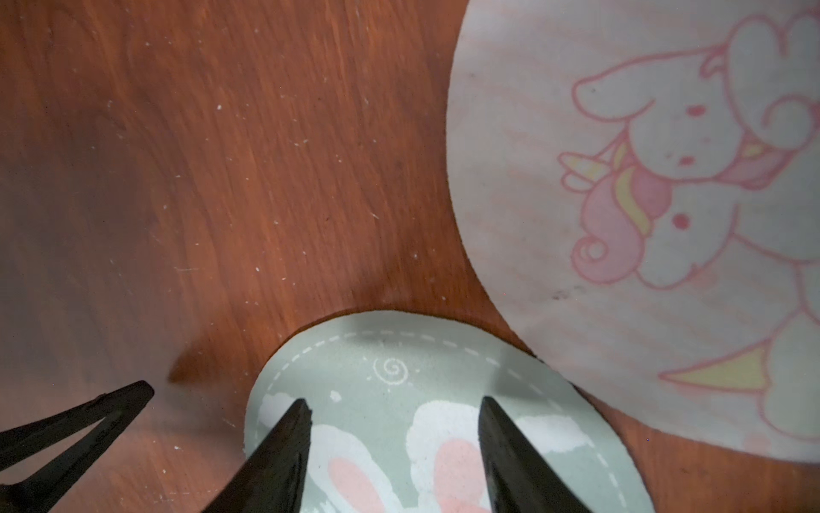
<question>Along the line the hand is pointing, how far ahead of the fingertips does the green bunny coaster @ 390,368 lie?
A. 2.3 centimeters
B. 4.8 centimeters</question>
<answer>A</answer>
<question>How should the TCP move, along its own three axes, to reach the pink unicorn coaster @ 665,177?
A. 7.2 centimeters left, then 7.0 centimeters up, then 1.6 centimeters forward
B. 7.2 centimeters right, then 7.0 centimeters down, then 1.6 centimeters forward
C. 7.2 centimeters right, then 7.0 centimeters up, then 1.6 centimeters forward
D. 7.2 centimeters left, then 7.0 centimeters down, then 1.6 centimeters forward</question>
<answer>C</answer>
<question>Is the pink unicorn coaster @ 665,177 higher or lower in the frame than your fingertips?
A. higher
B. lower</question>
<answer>A</answer>
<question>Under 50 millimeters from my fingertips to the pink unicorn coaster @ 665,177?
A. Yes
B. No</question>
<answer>B</answer>
